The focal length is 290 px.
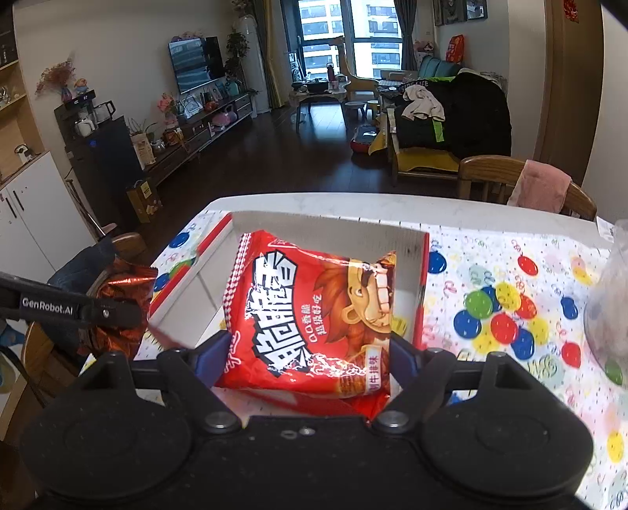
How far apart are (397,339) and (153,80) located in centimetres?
345.2

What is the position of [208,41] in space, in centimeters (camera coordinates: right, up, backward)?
(-136.6, 309.0, -293.7)

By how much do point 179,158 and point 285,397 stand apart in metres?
2.93

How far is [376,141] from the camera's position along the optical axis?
1.91 metres

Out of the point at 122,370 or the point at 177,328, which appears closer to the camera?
the point at 122,370

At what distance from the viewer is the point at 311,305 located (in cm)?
13.9

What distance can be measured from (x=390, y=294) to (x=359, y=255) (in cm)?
25.4

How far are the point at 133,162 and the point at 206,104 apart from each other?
1712 millimetres

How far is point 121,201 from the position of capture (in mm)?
1967

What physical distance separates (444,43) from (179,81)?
3.27m

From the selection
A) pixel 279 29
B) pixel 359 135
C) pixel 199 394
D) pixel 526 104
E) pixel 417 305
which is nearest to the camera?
pixel 199 394

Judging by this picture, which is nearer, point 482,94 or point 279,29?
point 482,94

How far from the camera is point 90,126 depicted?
1540 millimetres

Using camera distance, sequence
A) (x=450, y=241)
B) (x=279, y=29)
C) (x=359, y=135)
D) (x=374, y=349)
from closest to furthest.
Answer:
(x=374, y=349) < (x=450, y=241) < (x=359, y=135) < (x=279, y=29)

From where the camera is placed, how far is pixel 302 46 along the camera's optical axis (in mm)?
3870

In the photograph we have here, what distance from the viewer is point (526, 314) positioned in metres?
0.33

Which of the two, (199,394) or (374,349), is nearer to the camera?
(199,394)

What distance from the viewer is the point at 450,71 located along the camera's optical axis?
2.11 metres

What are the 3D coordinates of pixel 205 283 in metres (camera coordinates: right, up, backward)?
(-0.140, -0.022, -0.381)

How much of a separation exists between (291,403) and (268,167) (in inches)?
100.93

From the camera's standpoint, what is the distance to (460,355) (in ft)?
1.03

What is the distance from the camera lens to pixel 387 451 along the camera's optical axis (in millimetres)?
47

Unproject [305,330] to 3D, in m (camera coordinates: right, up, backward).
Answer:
(-0.002, -0.030, -0.135)
